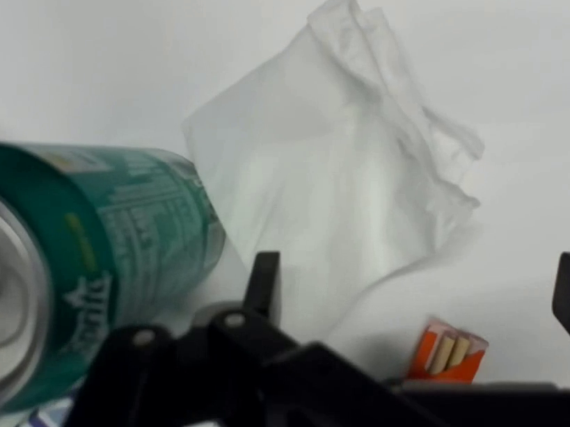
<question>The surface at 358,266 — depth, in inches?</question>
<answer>~7.8 in</answer>
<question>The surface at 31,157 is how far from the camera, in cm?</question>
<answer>~11.8 cm</answer>
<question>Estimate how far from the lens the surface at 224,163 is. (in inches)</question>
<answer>~7.6 in</answer>
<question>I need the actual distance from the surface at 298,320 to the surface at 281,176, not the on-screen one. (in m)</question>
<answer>~0.055 m</answer>
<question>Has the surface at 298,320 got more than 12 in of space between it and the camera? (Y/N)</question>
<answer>N</answer>
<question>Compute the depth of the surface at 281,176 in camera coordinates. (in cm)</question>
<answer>~18.8 cm</answer>
